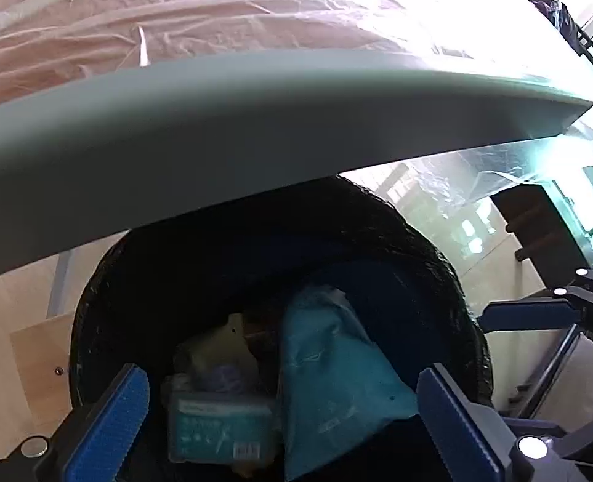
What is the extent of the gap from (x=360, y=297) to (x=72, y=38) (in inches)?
9.33

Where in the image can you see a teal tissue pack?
(217, 426)

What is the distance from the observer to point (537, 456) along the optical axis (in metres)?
0.060

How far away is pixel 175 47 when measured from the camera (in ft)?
0.267

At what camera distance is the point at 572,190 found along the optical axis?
625mm

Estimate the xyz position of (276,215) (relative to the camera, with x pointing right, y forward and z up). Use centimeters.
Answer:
(-1.3, 23.7, 1.6)

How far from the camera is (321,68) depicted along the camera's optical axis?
0.217ft

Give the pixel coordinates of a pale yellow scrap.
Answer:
[217,346]

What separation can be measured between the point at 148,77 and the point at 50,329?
0.382m

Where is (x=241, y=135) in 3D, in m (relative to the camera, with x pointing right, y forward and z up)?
(-0.010, 0.068, 0.020)

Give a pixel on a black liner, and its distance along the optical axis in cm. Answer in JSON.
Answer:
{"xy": [88, 316], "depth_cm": 15.2}

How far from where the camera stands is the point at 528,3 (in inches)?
11.68

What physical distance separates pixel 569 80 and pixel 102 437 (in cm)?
32.4

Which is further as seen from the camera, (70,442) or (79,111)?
(70,442)

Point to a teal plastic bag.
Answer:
(334, 377)

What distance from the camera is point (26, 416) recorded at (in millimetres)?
603

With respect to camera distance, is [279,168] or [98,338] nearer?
[279,168]

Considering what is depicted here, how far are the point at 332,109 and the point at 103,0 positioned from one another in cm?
7.7

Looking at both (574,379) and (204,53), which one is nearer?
(204,53)

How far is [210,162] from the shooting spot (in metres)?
0.071

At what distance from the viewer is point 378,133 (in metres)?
0.091
